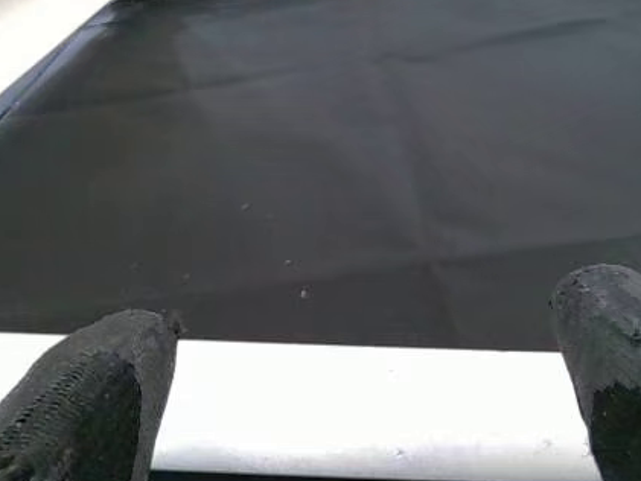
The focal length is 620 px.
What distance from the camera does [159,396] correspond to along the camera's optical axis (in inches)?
3.44

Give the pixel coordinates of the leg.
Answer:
(329,414)

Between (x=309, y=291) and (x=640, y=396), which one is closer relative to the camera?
(x=640, y=396)

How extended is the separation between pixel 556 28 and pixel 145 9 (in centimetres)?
43.5

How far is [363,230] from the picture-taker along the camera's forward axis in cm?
30.9

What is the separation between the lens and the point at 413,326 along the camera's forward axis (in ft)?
0.83

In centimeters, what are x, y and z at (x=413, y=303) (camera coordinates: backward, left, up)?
(-26.4, -4.0, -2.7)

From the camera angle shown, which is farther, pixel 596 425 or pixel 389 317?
pixel 389 317

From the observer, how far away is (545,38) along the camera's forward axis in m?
0.49

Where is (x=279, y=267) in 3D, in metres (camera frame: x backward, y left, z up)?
(-0.295, 0.020, -0.013)

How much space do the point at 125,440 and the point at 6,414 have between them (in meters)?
0.01

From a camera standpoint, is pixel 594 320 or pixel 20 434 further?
pixel 594 320

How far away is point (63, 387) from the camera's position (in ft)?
0.23

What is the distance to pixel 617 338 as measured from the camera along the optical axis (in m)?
0.08

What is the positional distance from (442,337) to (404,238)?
67mm

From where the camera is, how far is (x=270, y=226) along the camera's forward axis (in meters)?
0.32

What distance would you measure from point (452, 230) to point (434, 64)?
0.22 meters

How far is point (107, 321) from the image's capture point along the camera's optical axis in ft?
0.29
